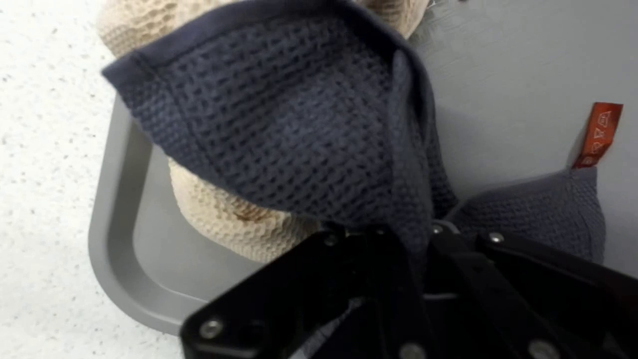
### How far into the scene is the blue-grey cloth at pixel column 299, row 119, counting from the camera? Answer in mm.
125 millimeters

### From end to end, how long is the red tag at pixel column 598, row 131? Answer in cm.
3.9 centimeters

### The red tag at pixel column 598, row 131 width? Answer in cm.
1.6 centimeters

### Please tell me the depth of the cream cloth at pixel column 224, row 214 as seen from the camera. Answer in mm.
187 millimeters

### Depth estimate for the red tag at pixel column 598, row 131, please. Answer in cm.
21.2 centimeters

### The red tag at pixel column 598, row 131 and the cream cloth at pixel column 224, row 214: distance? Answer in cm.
21.8 centimeters

